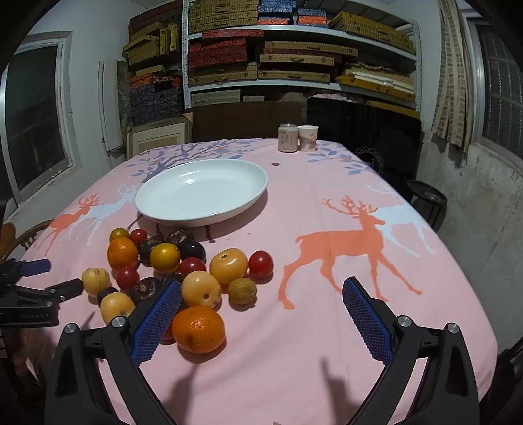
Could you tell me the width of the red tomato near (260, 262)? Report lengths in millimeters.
27 mm
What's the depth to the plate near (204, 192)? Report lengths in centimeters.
38.6 cm
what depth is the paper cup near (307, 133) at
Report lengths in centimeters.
59.9 cm
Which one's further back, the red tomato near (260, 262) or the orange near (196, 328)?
the red tomato
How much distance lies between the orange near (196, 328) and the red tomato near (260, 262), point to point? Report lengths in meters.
0.101 m
